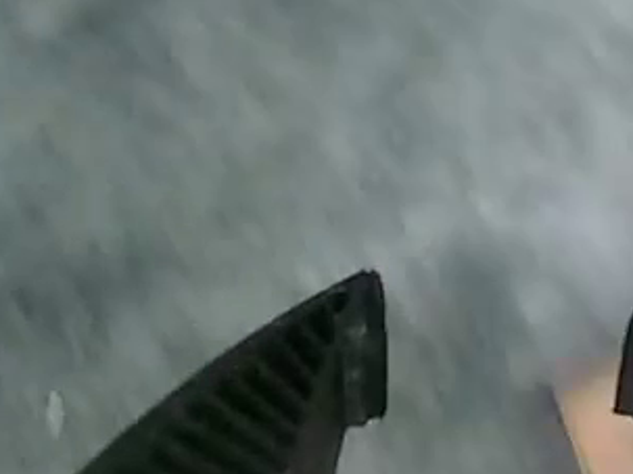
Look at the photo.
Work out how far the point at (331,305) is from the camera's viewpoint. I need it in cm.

12.1 cm

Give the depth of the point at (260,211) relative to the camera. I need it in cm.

16.2 cm

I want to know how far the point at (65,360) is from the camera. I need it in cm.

16.9 cm

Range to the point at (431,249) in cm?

16.0 cm

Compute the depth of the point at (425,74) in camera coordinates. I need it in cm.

15.6 cm

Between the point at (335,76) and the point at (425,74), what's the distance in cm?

1.5 cm

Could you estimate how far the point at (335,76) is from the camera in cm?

15.7 cm

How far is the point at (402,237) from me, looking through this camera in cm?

16.0 cm

